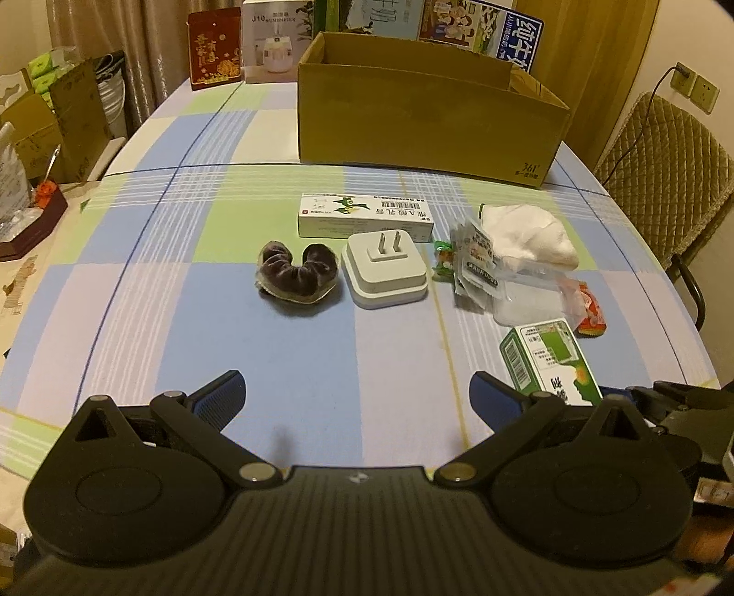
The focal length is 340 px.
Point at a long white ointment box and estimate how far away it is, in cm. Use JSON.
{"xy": [365, 218], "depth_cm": 30.2}
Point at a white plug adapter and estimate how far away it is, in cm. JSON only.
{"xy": [384, 271], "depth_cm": 26.1}
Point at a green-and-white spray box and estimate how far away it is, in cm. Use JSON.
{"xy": [551, 367], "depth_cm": 21.1}
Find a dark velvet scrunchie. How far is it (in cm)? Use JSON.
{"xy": [298, 275], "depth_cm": 24.1}
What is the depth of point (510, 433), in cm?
7.2
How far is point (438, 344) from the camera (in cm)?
25.5
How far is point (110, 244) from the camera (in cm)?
28.9
